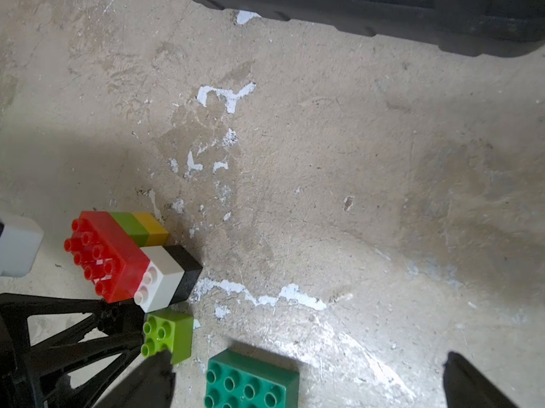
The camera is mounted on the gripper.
In which lateral direction, left or right, does the giraffe at [133, 257] sit relative to the gripper?
Answer: left
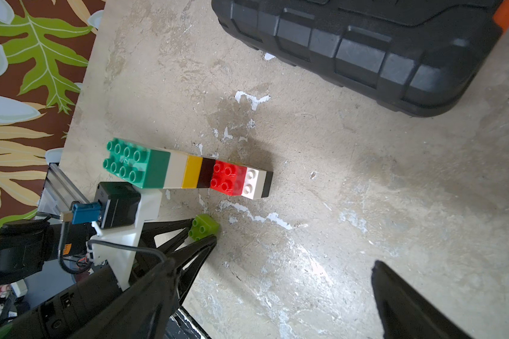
In which lateral direction, left or right, does the big black case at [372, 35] sit relative to the gripper?
Answer: right
